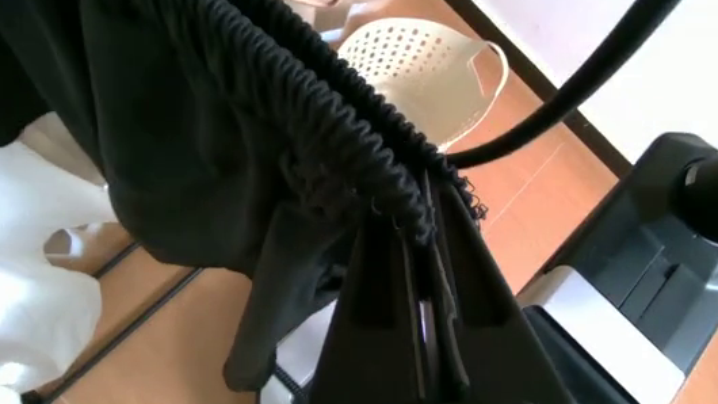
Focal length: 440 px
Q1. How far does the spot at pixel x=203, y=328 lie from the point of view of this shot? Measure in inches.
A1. 46.0 in

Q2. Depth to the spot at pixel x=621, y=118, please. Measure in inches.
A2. 54.8 in

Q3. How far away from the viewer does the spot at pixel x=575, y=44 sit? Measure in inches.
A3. 52.6 in

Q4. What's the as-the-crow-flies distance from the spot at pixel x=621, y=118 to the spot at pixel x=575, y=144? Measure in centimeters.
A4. 16.2 cm

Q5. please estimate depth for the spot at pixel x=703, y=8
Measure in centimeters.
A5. 103.1 cm

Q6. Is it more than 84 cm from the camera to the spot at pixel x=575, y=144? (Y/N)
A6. Y

